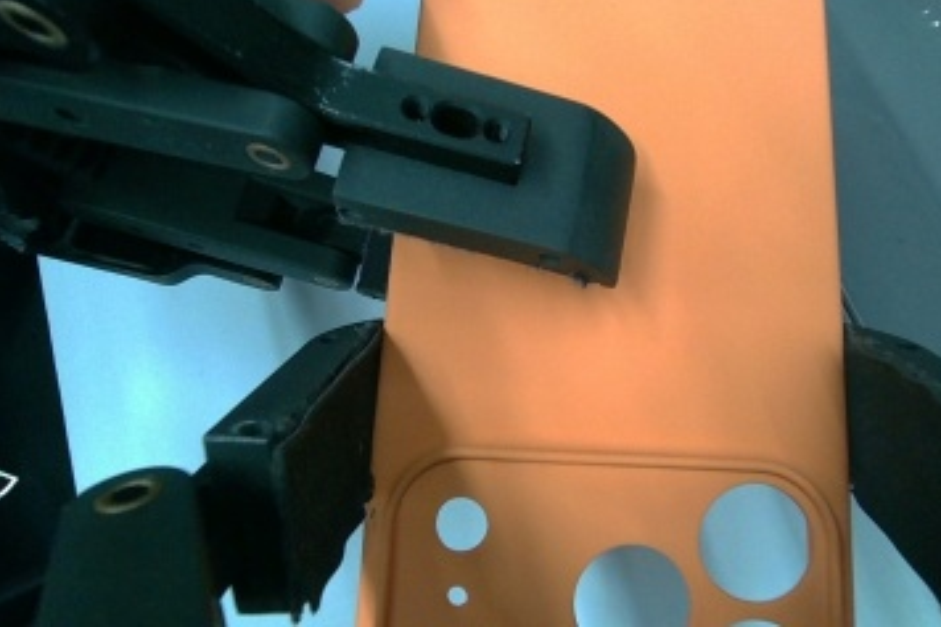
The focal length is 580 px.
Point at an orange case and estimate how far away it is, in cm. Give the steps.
Position in the image: (585, 406)
Endpoints: (389, 309), (839, 309)
Span in pixels = 839 - 389 = 450 px
Actual span ≈ 6.5 cm
Distance from the camera = focal length × actual span / span in pixels = 580 × 6.5 / 450 = 8.4 cm
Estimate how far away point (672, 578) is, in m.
0.154
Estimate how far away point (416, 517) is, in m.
0.079
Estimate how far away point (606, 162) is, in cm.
7.9
